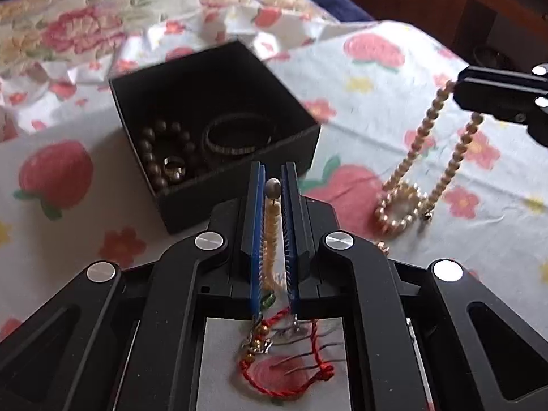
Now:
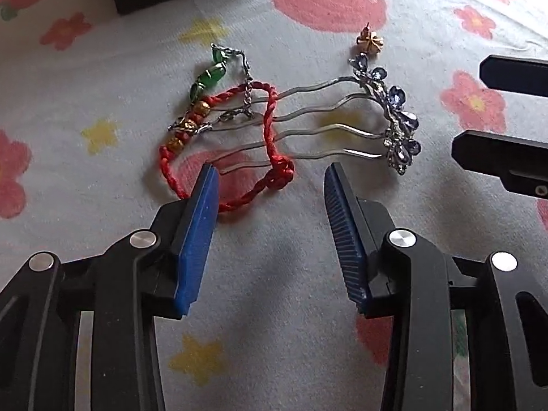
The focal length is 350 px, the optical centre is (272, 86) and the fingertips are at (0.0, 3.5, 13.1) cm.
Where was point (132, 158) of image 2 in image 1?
[217, 366]
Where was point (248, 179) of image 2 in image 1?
[302, 375]
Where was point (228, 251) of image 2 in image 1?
out of view
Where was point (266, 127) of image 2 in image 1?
[313, 342]
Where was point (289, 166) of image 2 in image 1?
[331, 368]
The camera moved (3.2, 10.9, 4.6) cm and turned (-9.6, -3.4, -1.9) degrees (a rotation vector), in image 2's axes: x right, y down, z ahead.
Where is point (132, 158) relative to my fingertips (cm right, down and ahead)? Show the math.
Match in image 1: (217, 366)
Lens distortion: too large to triangulate
Estimated depth ≈ 14.0 cm
Right of the camera ≈ -6.1 cm
Down from the camera ≈ 3.1 cm
Offset = (right, down, depth) − fingertips = (-6.1, 3.1, 14.0) − (0.0, 3.5, 13.1) = (-6.1, -0.4, 0.9) cm
Between the fingers? no
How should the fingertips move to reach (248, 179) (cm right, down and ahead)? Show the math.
Match in image 1: (302, 375)
Lens distortion: too large to triangulate
Estimated depth ≈ 13.8 cm
Right of the camera = (x − centre x) × depth ÷ focal length = (248 − 272) × 13.8 ÷ 350 = -0.9 cm
Down from the camera = (y − centre y) × depth ÷ focal length = (179 − 86) × 13.8 ÷ 350 = 3.7 cm
Offset = (right, down, depth) − fingertips = (-0.9, 3.7, 13.8) − (0.0, 3.5, 13.1) = (-0.9, 0.2, 0.7) cm
Between the fingers? maybe
